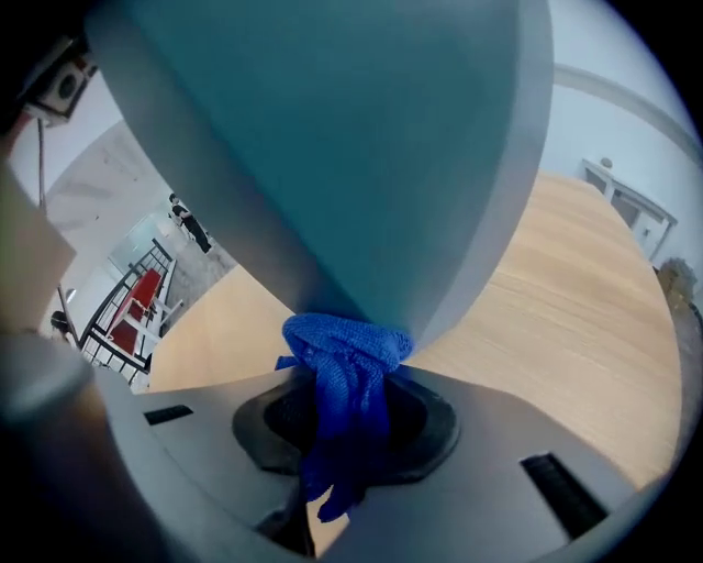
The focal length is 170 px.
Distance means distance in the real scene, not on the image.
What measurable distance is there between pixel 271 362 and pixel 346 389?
0.146 m

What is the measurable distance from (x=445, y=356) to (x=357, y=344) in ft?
0.329

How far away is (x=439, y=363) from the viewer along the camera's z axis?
12.5cm

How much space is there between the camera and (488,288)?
0.478ft

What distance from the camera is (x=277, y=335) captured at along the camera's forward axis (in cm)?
20.4

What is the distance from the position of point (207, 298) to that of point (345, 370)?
0.398m

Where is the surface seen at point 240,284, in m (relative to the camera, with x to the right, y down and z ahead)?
(-0.225, 0.009, 0.311)

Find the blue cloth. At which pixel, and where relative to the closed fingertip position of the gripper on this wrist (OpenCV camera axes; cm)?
[344,350], offset (0.5, -1.8, -2.7)

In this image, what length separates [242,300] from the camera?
272mm

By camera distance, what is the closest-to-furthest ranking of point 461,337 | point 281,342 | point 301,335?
point 301,335 → point 461,337 → point 281,342

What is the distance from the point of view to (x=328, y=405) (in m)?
0.073

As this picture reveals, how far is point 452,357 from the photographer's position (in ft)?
0.406

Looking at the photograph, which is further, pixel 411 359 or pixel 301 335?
pixel 411 359

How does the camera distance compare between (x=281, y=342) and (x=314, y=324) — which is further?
(x=281, y=342)

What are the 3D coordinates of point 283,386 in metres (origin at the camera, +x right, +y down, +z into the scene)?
(-0.030, 0.049, 0.067)

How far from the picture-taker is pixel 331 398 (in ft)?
0.240

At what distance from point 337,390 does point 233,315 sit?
266 millimetres

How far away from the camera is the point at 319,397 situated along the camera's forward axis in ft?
0.247
